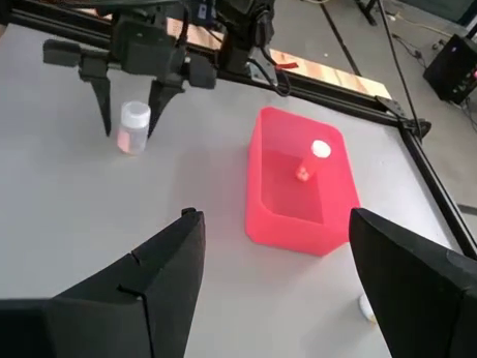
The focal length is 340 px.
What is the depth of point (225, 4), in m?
0.51
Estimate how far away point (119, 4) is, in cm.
31.8
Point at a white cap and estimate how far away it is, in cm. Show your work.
Pixel: (135, 118)
Edges: (121, 115), (149, 115)
Span in pixels = 149 - 121 = 28 px
Real span ~ 3.0 cm
Distance = focal length * real span / span in pixels = 340 * 3.0 / 28 = 36.4 cm
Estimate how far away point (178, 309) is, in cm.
7.6
